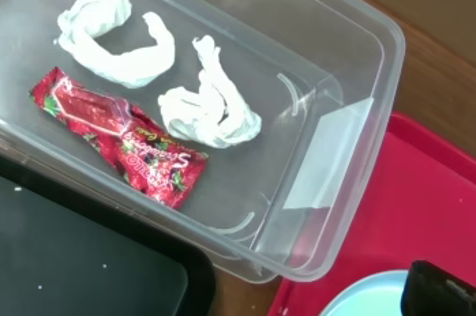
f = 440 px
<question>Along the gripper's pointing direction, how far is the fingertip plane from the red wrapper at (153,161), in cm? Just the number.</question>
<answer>20.8</answer>
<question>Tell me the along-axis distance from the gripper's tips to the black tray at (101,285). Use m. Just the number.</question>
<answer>0.156</answer>
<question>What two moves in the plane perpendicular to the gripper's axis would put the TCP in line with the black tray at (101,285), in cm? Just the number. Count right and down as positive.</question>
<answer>(-6.2, 16.1)</answer>
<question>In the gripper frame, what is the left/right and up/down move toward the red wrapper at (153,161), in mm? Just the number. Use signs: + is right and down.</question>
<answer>(-27, 91)</answer>
